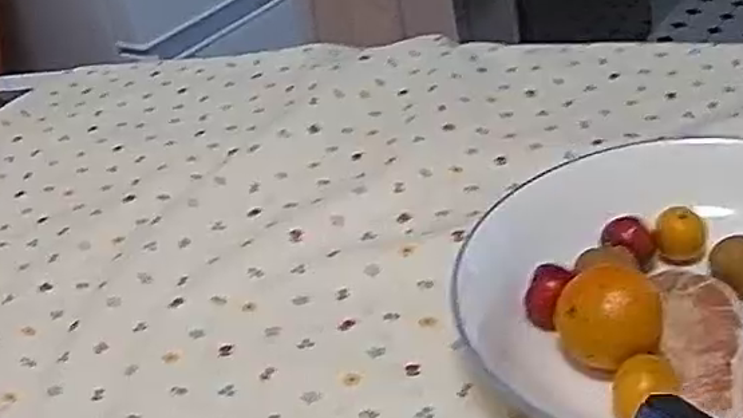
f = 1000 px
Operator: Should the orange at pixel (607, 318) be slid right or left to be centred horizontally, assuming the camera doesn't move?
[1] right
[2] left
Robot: [2] left
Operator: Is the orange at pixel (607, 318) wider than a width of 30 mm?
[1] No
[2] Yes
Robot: [2] Yes
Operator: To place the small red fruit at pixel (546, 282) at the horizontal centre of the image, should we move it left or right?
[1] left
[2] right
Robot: [1] left
